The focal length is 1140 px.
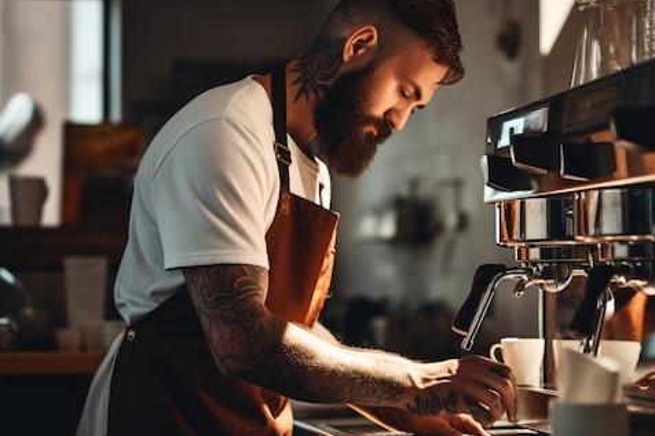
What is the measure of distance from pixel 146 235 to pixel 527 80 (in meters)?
1.66

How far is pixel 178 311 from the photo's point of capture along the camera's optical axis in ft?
5.57

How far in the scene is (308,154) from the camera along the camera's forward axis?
1.90 meters

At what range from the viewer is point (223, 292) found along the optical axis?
1.55 m

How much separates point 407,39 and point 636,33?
36 cm

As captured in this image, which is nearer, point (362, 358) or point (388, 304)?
point (362, 358)

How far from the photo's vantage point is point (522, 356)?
175cm

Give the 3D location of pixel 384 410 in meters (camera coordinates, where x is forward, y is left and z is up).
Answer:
(1.80, -0.09, -0.31)

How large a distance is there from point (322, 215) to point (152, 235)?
0.27m

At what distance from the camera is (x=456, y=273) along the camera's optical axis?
3.80m

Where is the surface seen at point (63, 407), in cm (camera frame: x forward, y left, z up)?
(284, 66, -47)

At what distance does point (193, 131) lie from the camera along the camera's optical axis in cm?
161

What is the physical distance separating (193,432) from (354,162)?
1.72ft

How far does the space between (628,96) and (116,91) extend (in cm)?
436

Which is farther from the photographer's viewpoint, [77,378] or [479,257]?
[479,257]

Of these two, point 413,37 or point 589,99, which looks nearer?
point 589,99

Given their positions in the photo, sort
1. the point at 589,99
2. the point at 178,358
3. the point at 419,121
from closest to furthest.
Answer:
the point at 589,99
the point at 178,358
the point at 419,121

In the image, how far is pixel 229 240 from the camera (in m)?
1.55

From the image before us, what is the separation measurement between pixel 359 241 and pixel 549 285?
338cm

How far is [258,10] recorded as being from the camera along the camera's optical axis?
5.58 metres

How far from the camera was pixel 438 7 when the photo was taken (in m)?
1.80

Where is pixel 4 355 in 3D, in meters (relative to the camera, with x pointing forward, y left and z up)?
(2.66, 0.75, -0.32)

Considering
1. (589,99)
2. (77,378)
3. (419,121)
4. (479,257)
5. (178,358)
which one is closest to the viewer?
(589,99)
